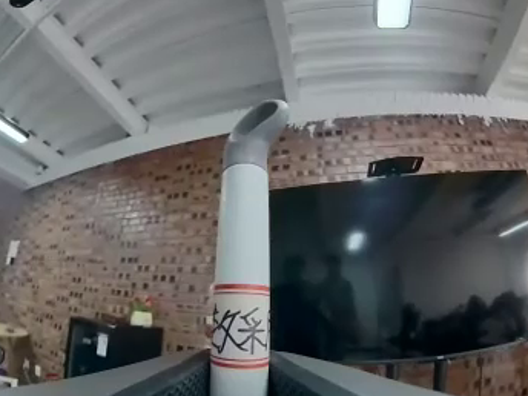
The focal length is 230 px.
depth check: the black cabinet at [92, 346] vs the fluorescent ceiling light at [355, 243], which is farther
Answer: the black cabinet
